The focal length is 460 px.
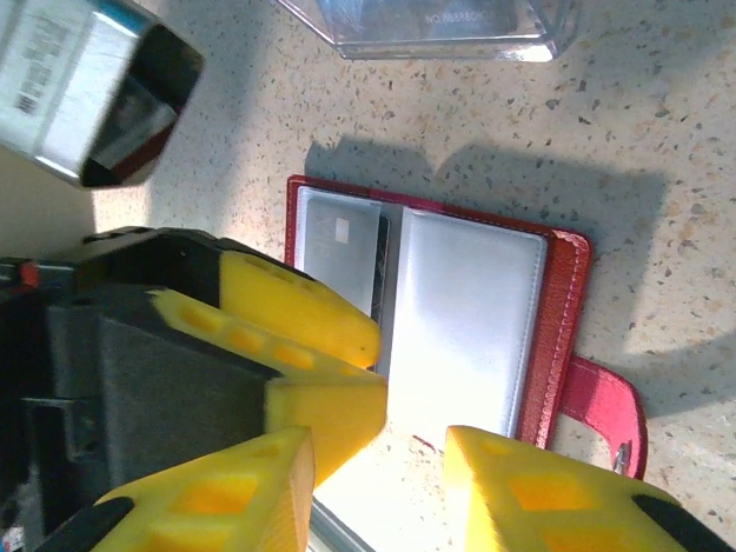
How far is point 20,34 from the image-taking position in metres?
0.098

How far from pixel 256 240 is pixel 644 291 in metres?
0.217

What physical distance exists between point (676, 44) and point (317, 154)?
0.155 m

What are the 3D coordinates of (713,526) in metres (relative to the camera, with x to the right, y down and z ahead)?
(0.099, 0.072, 0.130)

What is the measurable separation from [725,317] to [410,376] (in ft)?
0.366

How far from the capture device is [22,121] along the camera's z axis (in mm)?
102

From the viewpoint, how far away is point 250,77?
0.266 m

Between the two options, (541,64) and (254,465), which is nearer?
(254,465)

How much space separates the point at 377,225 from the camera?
19.5 centimetres

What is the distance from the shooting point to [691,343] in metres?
0.127

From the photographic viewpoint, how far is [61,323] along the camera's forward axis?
0.308ft

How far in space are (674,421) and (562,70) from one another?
0.364 ft

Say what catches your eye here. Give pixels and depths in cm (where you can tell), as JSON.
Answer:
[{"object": "clear plastic tray", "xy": [429, 19]}, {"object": "pale credit card", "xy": [337, 248], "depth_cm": 21.6}]

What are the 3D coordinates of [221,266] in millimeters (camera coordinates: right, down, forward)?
(-50, -3, 157)

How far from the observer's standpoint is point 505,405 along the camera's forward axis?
16.4cm

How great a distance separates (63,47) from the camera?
98 millimetres

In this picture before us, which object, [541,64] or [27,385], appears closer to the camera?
[27,385]

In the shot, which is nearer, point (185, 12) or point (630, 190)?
point (630, 190)
